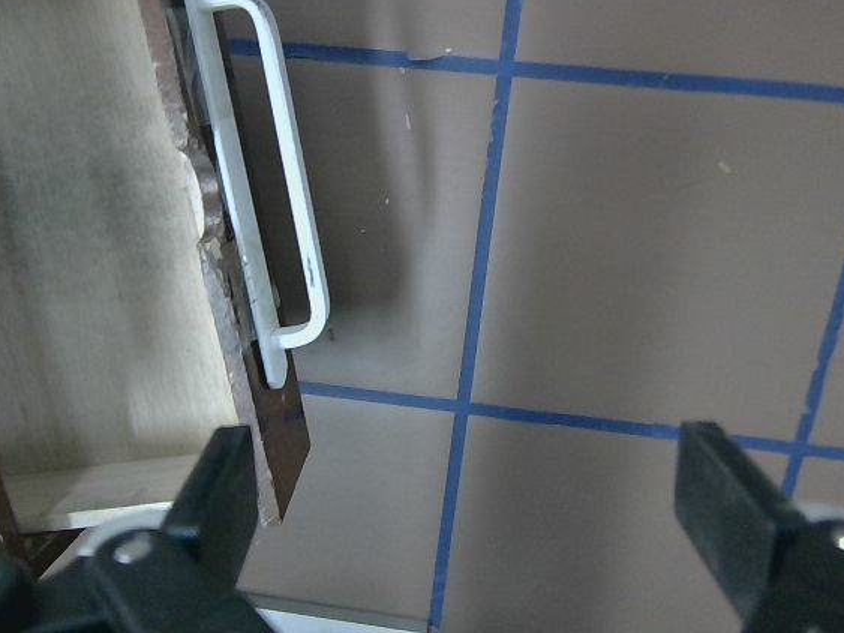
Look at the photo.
What is the current distance between the fingertips and the white handle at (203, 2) in millimeters? Roughly is fine. -> 233
